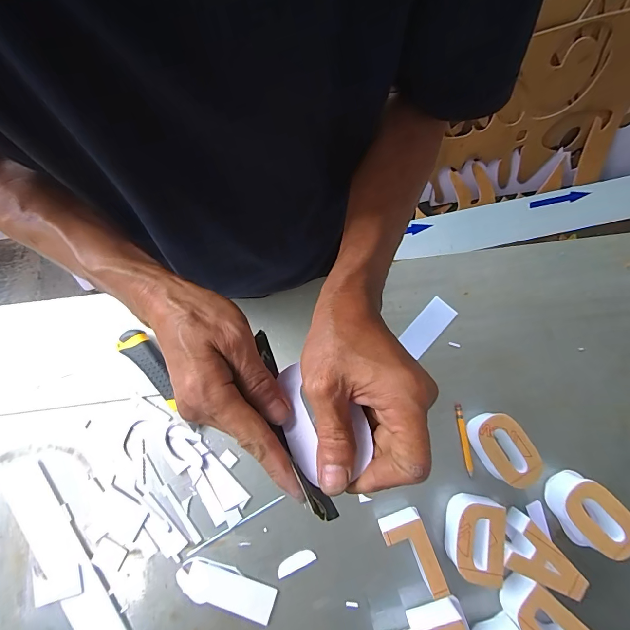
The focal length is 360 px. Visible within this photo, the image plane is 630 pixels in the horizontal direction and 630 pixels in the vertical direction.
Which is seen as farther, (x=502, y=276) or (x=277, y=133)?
(x=502, y=276)

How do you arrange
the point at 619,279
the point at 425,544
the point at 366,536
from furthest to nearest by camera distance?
the point at 619,279
the point at 366,536
the point at 425,544

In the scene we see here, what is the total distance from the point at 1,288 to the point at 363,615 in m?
1.629

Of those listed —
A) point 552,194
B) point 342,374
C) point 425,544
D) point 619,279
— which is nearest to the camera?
point 342,374

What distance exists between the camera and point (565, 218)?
4.401 feet

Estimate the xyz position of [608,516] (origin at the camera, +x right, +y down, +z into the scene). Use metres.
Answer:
(0.335, 0.229, 0.408)

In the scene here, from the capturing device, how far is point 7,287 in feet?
4.484

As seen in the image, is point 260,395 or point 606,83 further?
point 606,83

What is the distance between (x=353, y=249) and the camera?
26.1cm

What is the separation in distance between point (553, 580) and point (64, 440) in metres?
0.620

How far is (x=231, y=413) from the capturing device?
0.701 feet

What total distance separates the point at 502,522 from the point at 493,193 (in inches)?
47.53

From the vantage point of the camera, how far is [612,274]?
505mm

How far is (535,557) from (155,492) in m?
0.459

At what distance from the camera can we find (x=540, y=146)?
1207mm

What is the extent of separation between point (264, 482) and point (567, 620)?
14.45 inches

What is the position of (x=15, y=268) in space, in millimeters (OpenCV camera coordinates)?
(-1148, -180, 1374)

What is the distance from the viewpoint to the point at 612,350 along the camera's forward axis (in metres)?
0.488

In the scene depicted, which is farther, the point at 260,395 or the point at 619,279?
the point at 619,279

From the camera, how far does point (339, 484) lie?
21.0cm

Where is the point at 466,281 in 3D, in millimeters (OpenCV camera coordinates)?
(217, -48, 513)

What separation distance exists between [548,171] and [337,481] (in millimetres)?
1451

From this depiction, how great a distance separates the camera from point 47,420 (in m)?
0.487
